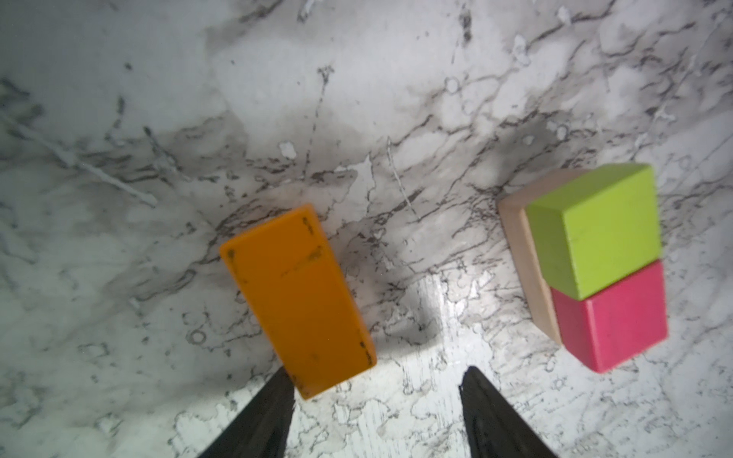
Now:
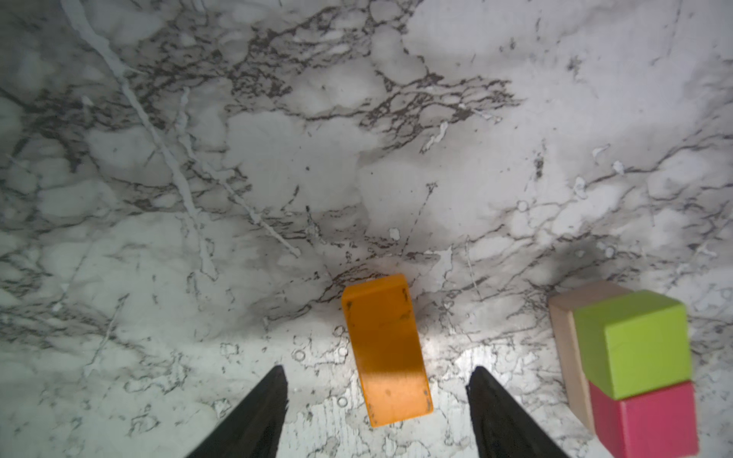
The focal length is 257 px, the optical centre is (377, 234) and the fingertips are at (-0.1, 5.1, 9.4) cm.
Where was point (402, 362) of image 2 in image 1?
[324, 315]
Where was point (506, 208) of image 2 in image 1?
[431, 91]
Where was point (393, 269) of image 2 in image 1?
[297, 199]
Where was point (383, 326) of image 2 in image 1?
[287, 274]
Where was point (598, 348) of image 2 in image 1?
[557, 244]
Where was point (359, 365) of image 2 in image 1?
[267, 330]
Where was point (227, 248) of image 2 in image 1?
[37, 212]
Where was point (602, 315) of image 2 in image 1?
[559, 202]
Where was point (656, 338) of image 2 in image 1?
[622, 215]
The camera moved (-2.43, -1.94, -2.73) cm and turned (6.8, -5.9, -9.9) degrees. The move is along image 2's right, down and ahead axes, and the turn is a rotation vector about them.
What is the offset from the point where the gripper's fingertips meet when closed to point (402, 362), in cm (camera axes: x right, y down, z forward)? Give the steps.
Same point in image 1: (324, 315)
Lens distortion: small
Corrected for the turn = (324, 315) rotated by (-6.8, 5.9, 9.9) degrees = (333, 339)
Shift in x = 333 - 402 = -69 px
Pixels from centre = 333 - 377 = -44 px
Depth = (focal length * move right - pixels from centre * move ahead) / shift = (257 * (-2.43) - (-44) * (-2.73)) / (-69) = (-624.51 - 120.12) / (-69) = -744.63 / (-69) = 10.8 cm
Right of the camera ~ 1.0 cm
Down from the camera ~ 5.0 cm
Offset = (right, down, depth) - fingertips = (1.0, 5.0, 10.8) - (-0.1, 5.1, 9.4) = (1.1, -0.1, 1.4) cm
If I closed now, would that point be between the fingertips? maybe
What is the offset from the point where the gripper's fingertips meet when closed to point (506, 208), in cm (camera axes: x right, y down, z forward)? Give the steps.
Same point in image 1: (431, 91)
Lens distortion: small
Corrected for the turn = (431, 91) rotated by (-6.8, 5.9, 9.9) degrees = (476, 138)
Shift in y = 138 - 208 = -70 px
Pixels from centre = 138 - 234 = -96 px
Depth = (focal length * move down - pixels from centre * move ahead) / shift = (257 * (-1.94) - (-96) * (-2.73)) / (-70) = (-498.58 - 262.08) / (-70) = -760.66 / (-70) = 10.9 cm
Right of the camera = (x - centre x) * depth / focal length = (506 - 377) * 10.9 / 257 = 5.5 cm
Down from the camera = (y - centre y) * depth / focal length = (208 - 234) * 10.9 / 257 = -1.1 cm
Offset = (right, down, depth) - fingertips = (5.5, -1.1, 10.9) - (-0.1, 5.1, 9.4) = (5.6, -6.2, 1.5) cm
If I closed now, would that point be between the fingertips? no
